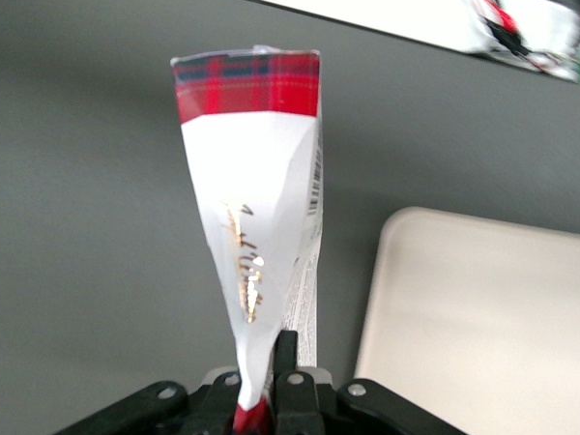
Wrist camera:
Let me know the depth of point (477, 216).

38.8 cm

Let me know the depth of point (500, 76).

37.8 cm

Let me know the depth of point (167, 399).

10.4 cm

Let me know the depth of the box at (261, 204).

9.7 cm

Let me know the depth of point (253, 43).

37.7 cm

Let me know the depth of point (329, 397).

11.2 cm

